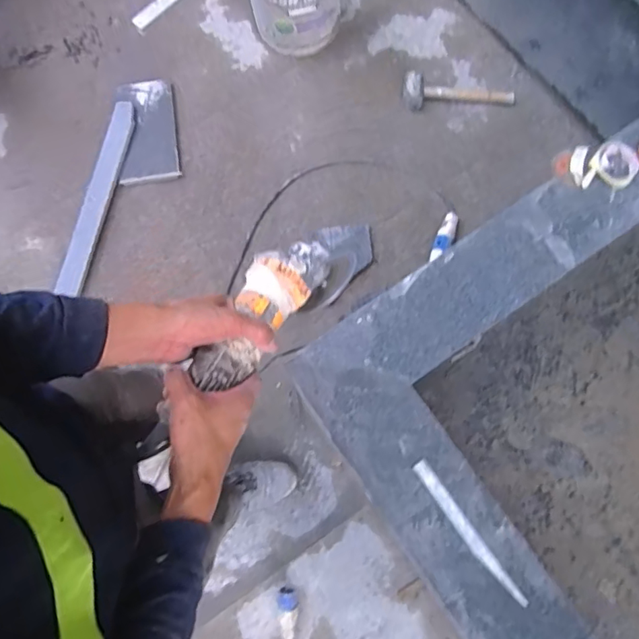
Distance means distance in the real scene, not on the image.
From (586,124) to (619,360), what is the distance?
2.509 feet

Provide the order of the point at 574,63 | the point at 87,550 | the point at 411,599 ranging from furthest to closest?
the point at 574,63
the point at 411,599
the point at 87,550

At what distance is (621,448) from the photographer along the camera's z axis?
63.06 inches

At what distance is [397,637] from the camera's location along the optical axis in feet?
4.340

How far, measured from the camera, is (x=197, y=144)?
1.716m

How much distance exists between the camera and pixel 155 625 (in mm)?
402

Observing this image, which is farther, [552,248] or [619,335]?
[619,335]

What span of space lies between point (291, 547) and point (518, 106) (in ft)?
4.923

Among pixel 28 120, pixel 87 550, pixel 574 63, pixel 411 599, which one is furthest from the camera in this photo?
pixel 28 120

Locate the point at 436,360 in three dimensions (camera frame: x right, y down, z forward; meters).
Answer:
(0.233, 0.081, 1.031)

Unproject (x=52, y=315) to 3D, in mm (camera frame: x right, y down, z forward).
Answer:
(-228, -4, 448)

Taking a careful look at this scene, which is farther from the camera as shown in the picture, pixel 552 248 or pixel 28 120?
pixel 28 120

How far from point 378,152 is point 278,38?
528mm

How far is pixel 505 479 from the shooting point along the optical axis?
1.576 m

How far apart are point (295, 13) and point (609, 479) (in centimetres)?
172.3

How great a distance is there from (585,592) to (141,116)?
200.7 cm

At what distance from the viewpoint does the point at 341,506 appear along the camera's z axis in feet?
4.577

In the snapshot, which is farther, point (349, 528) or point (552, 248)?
point (349, 528)

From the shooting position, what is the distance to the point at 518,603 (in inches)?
36.25

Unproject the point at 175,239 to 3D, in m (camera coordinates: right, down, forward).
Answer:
(-0.445, -0.248, 1.613)

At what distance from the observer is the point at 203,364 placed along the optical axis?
0.548 metres

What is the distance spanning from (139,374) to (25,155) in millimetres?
1278

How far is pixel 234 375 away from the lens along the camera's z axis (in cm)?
55.6
